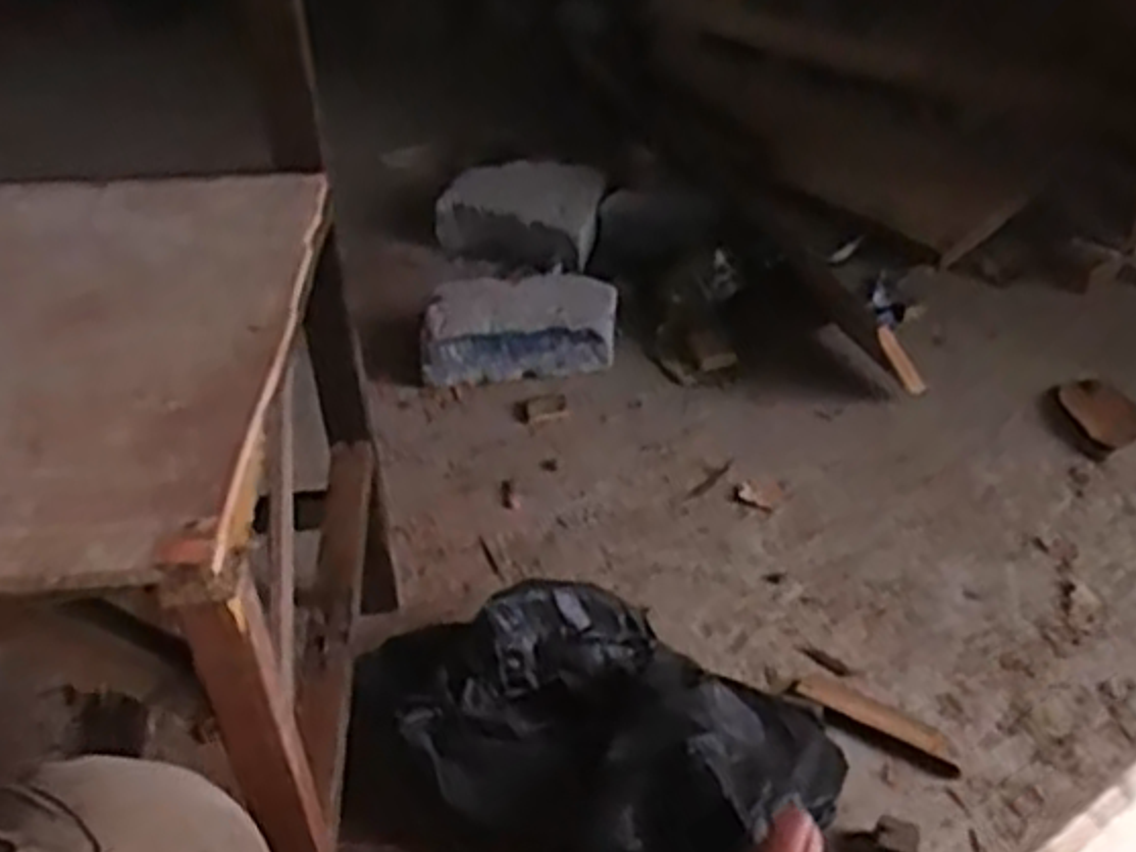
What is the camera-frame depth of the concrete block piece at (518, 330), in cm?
138.0
